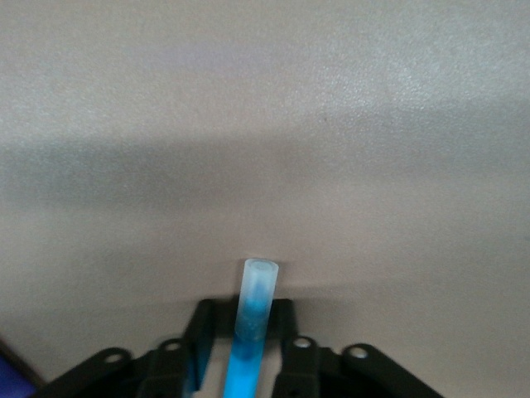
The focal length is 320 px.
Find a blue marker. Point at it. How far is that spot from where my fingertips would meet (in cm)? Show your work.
Where the fingertips would meet: at (245, 317), depth ≈ 16.4 cm
Blue marker: at (260, 273), depth ≈ 14.3 cm
Forward = object depth - fingertip depth = 14.3 - 16.4 = -2.1 cm
Right of the fingertips ≈ 0.8 cm
Down from the fingertips ≈ -2.7 cm
Total distance = sqrt(forward^2 + right^2 + down^2) = sqrt((-2.1)^2 + 0.8^2 + (-2.7)^2) = 3.5 cm
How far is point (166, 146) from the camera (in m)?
0.140
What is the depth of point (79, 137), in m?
0.139
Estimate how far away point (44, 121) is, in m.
0.137
